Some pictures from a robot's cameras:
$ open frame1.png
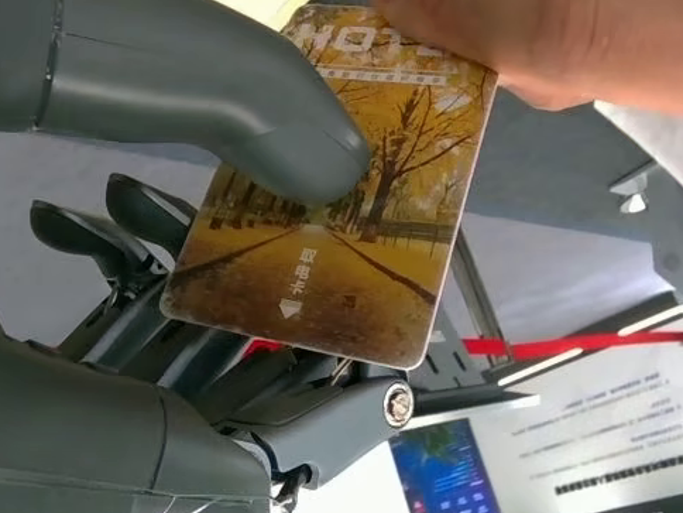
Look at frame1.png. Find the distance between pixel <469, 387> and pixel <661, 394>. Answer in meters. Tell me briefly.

That's roughly 6.7 m.

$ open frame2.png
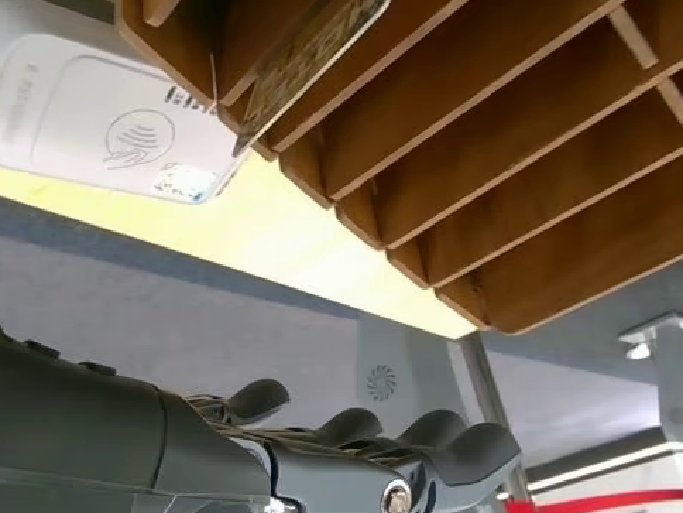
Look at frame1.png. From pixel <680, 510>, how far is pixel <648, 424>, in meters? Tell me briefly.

That's roughly 0.9 m.

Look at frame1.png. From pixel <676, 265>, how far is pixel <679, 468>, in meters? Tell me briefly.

Close to 4.7 m.

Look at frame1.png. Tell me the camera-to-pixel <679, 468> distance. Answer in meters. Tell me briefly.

Looks like 6.7 m.

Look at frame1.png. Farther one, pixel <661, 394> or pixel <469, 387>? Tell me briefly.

Pixel <661, 394> sits farther back.

